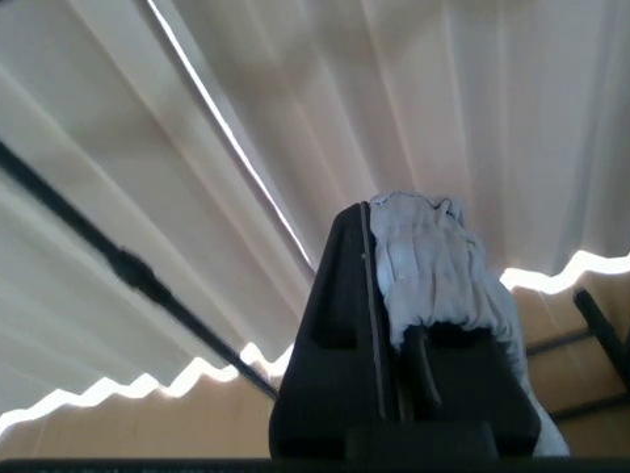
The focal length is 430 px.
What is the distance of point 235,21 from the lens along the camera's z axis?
2.011 feet

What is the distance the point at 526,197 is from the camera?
2.976 feet

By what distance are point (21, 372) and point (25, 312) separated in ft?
1.156

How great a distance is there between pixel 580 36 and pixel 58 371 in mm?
1560

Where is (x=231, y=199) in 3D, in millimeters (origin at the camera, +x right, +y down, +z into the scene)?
(-164, -75, 856)

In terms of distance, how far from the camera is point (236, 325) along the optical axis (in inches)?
44.49

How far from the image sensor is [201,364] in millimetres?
1378

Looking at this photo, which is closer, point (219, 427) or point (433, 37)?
point (433, 37)

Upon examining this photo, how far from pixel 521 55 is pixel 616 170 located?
38.8 cm

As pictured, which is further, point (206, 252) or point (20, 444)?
point (20, 444)

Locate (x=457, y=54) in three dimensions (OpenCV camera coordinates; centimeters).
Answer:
(22.0, -28.1, 63.6)

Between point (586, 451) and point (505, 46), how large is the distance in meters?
0.847

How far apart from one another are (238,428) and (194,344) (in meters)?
0.271

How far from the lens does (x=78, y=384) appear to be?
1.397 m

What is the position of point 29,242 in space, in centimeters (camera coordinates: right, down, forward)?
(-58.8, 1.2, 91.0)

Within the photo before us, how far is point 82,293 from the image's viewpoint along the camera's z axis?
1.058m

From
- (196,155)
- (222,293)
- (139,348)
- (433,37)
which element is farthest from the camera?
(139,348)

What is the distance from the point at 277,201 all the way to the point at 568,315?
821mm

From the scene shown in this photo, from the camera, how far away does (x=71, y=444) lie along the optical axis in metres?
1.399

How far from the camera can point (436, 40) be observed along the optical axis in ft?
2.053

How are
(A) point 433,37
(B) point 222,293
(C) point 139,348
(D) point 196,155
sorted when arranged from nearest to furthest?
(A) point 433,37
(D) point 196,155
(B) point 222,293
(C) point 139,348

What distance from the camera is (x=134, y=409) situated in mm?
1392

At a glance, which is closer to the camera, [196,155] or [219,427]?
[196,155]
